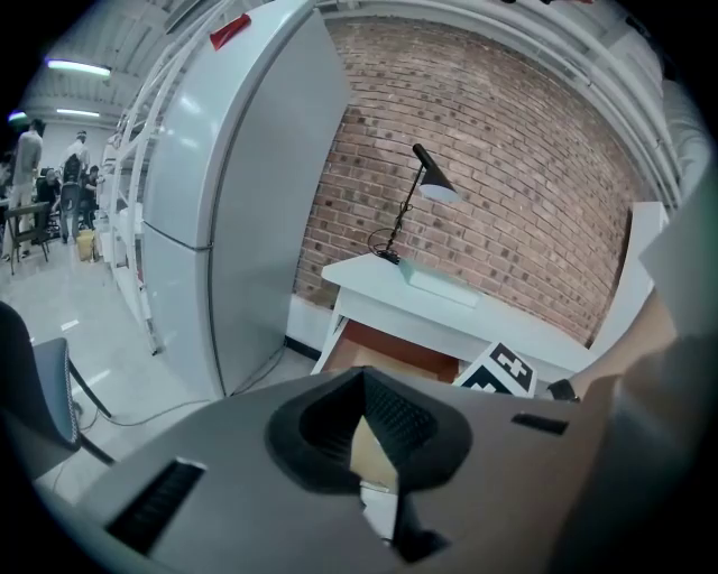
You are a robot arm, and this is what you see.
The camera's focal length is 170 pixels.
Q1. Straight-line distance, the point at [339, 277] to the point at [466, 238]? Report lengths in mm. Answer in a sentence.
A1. The distance of the point at [339, 277] from the point at [466, 238] is about 739 millimetres.

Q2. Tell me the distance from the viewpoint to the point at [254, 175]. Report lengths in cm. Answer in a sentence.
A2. The camera is separated from the point at [254, 175] by 38 centimetres.

